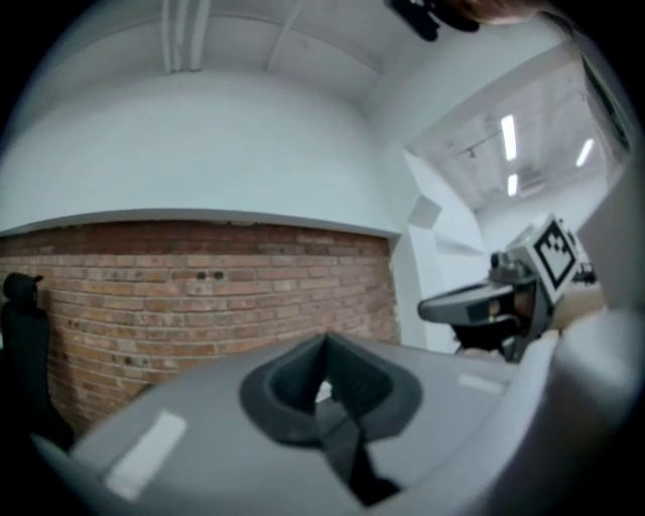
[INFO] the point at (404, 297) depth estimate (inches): 37.5
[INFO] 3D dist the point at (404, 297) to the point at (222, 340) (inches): 42.0
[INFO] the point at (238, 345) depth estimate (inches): 20.2
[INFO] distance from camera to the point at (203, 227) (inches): 21.3
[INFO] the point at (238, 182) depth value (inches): 20.7
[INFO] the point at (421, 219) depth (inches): 38.7
